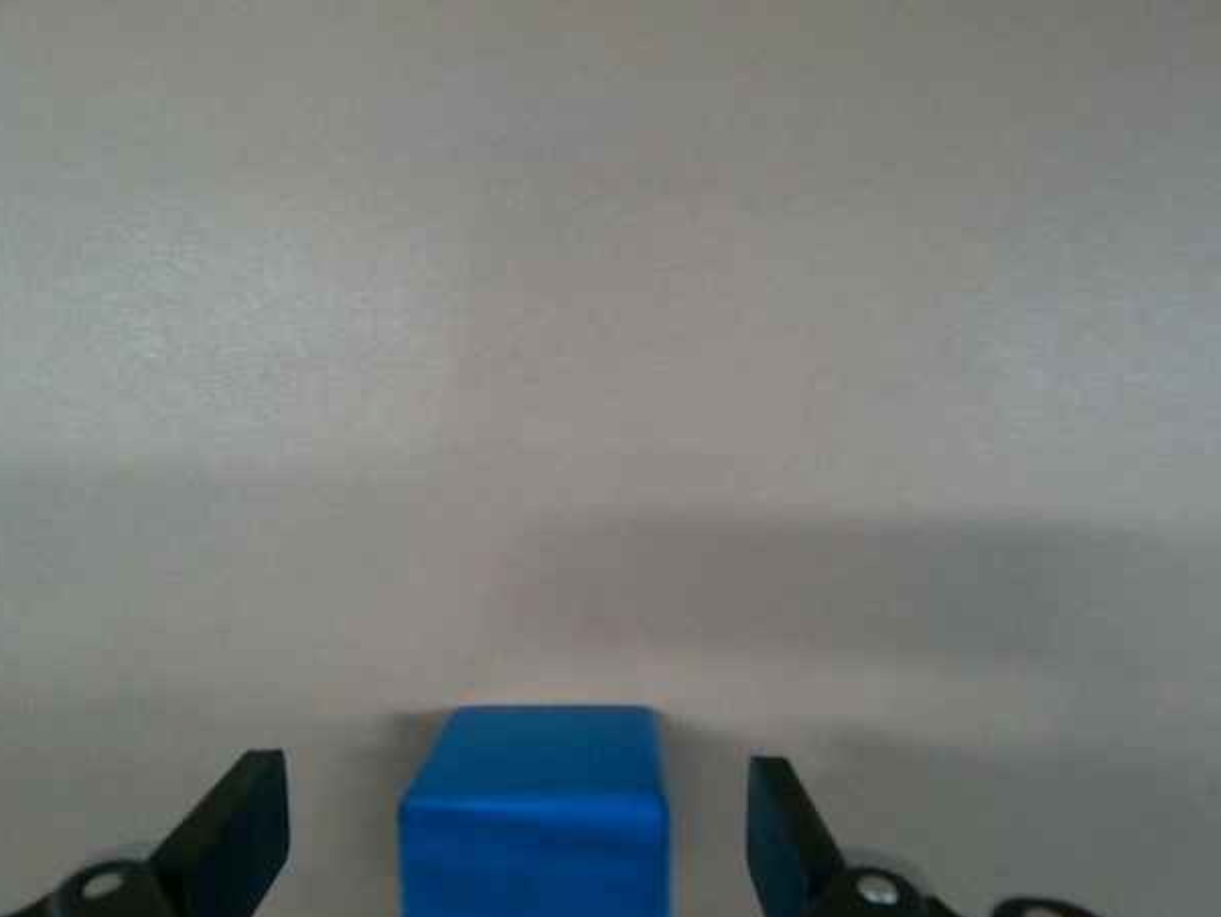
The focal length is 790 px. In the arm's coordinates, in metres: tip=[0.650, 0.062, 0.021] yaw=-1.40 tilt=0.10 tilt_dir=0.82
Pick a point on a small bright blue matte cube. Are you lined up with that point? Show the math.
Small bright blue matte cube: at (534, 836)
Where the gripper would land: (525, 775)
Offset right in the picture ≈ 0.004 m
Offset up in the picture ≈ -0.002 m
Picture right, in the arm's axes = (cos(yaw), sin(yaw)) = (cos(-1.40), sin(-1.40)) = (0.170, -0.985)
Picture up, in the arm's axes = (-sin(yaw), cos(yaw)) = (0.985, 0.170)
Move = offset right × picture right + offset up × picture up = 0.004 × (0.170, -0.985) + (-0.002) × (0.985, 0.170) = (-0.001, -0.004) m
New position = tip + move = (0.650, 0.062) + (-0.001, -0.004) = (0.649, 0.058) m
Distance to move = √((-0.001)² + (-0.004)²) = 0.004 m
Lined up (within 0.02 m)? 0.004 < 0.02, so yes
